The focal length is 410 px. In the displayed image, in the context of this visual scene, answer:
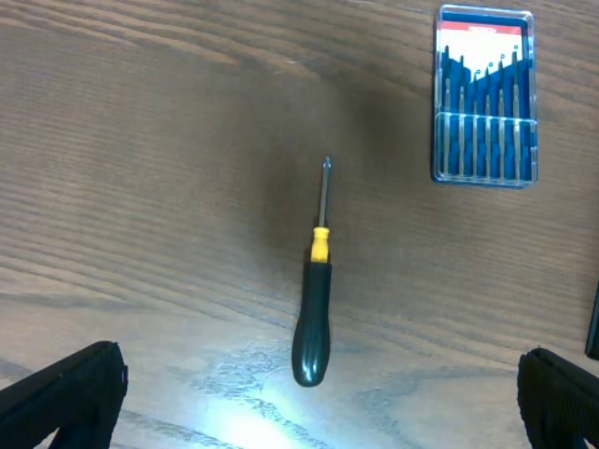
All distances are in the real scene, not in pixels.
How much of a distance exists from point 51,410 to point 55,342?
0.762 ft

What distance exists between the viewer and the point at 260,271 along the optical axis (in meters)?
0.275

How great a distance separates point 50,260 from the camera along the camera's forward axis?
0.280 meters

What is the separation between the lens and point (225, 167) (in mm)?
288

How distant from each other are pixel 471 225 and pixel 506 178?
4.0 cm

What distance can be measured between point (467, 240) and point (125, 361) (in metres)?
0.242

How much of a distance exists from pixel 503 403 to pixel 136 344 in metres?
0.243

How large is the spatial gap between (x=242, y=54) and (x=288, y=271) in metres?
0.163

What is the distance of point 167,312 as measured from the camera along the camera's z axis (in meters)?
0.272

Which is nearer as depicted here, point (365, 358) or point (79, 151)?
point (365, 358)

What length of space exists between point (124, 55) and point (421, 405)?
322 mm

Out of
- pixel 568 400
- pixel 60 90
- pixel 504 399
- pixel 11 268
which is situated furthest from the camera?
pixel 60 90

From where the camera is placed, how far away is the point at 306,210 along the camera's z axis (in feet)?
0.921

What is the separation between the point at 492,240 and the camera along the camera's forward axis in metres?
0.273

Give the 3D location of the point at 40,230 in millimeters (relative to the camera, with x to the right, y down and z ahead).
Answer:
(-175, 4, 284)

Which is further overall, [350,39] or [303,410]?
[350,39]

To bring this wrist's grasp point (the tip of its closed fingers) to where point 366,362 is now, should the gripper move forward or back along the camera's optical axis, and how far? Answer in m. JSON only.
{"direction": "forward", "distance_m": 0.168}

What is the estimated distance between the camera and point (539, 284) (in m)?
0.267

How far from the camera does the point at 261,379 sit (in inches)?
10.37

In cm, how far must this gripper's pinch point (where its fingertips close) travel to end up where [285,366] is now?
18.0

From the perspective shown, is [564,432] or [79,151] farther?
[79,151]

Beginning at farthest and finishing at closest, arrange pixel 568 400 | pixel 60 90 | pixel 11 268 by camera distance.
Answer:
pixel 60 90
pixel 11 268
pixel 568 400

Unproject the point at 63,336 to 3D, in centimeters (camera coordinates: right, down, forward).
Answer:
(-15.4, 7.3, 27.2)

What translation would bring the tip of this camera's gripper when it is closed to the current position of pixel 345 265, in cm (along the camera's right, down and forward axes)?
(2.6, -0.6, 17.9)

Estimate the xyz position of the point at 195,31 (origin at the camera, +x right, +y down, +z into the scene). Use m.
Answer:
(-0.077, -0.144, 0.306)

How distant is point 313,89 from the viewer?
0.296m

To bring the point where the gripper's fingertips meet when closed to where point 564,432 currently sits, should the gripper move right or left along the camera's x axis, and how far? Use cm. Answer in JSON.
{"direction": "right", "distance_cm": 4.8}
